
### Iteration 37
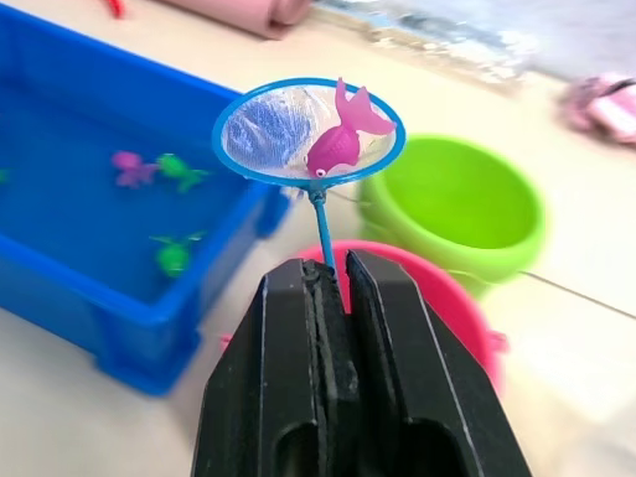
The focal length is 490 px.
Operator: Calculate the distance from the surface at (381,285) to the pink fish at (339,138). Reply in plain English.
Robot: Looks like 11.6 centimeters.
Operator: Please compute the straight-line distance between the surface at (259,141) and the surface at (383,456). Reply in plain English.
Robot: It's about 14.4 centimeters.
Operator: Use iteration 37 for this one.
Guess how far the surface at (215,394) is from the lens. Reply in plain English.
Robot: About 6.2 centimeters from the camera.

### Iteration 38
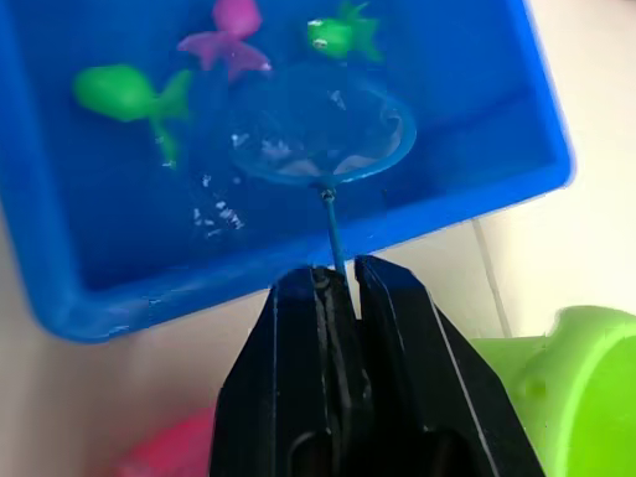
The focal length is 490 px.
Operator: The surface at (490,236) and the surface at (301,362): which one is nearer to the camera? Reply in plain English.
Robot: The surface at (301,362), by the look of it.
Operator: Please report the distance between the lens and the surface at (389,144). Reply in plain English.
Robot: Looks like 17.8 centimeters.
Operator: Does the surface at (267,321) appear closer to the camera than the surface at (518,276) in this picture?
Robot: yep

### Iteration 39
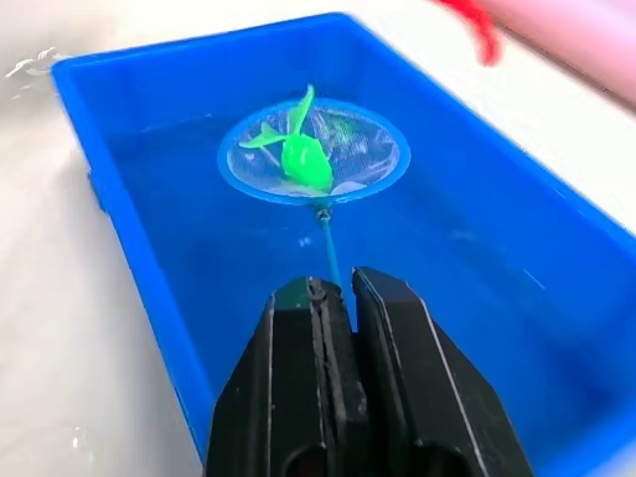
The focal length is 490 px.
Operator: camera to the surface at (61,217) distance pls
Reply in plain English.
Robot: Its depth is about 26.7 centimeters.
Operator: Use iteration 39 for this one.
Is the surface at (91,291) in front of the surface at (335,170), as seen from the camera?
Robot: nope
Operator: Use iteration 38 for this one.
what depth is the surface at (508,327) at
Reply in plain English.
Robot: Approximately 30.5 centimeters.
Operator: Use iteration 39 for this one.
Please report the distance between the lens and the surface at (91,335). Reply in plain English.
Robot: 22.3 centimeters or so.
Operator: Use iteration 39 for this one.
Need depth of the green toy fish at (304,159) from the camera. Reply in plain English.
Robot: Approximately 19.2 centimeters.
